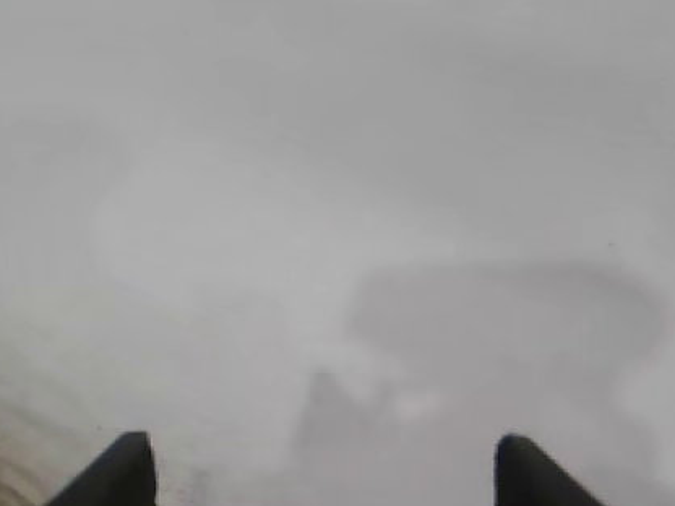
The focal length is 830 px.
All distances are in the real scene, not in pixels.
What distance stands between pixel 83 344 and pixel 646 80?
18.3 centimetres

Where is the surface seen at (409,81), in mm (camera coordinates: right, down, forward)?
(22, -51, 251)

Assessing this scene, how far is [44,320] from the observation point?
0.851 ft

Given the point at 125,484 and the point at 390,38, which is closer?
the point at 125,484

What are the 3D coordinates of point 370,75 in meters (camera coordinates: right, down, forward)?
(0.010, -0.054, 0.253)

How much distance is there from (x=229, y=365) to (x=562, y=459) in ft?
0.32

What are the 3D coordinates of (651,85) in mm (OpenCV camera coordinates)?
(88, -47, 237)

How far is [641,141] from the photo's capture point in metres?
0.23

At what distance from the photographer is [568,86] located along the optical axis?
0.792 feet

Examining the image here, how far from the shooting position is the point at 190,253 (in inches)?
10.00

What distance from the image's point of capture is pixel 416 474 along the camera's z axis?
0.23 m

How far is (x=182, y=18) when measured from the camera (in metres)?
0.27

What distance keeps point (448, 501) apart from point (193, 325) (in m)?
0.09

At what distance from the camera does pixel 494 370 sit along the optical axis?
0.754ft

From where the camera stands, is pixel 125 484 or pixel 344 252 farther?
pixel 344 252

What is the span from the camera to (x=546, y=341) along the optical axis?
22.9cm

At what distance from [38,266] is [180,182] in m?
0.05

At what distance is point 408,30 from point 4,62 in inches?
5.29

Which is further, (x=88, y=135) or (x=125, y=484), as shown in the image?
(x=88, y=135)

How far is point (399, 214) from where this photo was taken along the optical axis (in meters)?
0.24

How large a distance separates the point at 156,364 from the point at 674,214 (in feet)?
0.51
